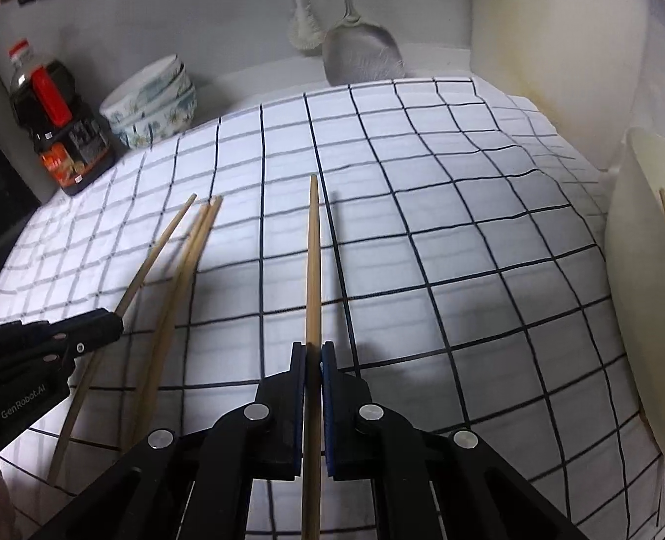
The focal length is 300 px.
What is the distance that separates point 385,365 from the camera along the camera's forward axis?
14.0 centimetres

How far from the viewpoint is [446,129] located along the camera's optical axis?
0.831 ft

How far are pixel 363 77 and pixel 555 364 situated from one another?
0.318 metres

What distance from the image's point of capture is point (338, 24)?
0.268 meters

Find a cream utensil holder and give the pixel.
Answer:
[644, 302]

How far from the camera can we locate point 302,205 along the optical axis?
21.1 centimetres

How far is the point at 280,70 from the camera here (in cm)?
34.9

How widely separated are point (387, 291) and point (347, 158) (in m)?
0.129

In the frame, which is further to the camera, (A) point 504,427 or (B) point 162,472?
(A) point 504,427

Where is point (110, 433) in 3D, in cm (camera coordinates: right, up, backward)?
(-13.1, -9.7, -12.4)

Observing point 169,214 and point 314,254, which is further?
point 169,214

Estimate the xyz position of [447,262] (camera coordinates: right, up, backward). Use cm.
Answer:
(6.8, 0.5, -17.0)

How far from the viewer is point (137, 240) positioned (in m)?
0.216

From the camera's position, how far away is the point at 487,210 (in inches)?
7.40

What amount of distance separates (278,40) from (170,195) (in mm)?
263

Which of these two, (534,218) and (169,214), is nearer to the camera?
(534,218)

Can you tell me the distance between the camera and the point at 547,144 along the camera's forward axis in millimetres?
237

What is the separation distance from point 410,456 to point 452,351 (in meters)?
0.089
